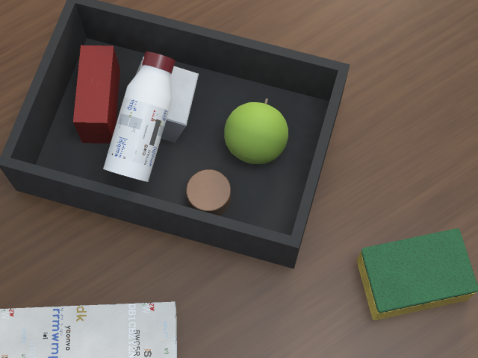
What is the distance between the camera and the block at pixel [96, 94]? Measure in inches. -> Looks like 34.5 in.
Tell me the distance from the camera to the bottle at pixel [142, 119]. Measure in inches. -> Depth: 31.8 in.
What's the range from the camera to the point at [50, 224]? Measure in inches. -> I'd say 34.9 in.
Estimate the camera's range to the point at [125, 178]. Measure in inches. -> Estimated at 35.5 in.
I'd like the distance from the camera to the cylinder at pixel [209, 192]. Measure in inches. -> 34.2 in or so.
